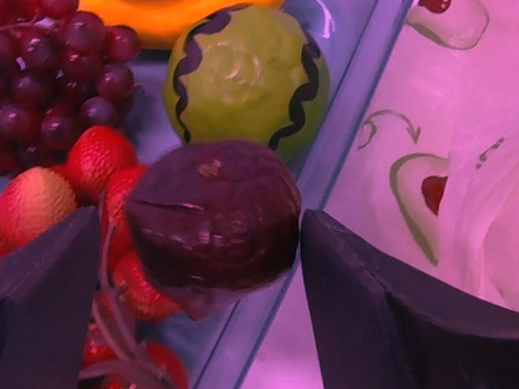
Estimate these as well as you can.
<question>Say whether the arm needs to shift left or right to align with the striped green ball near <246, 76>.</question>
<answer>Right</answer>
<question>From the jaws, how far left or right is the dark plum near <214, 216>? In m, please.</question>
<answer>0.004 meters to the right</answer>
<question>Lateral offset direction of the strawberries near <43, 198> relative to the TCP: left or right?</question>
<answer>Left</answer>
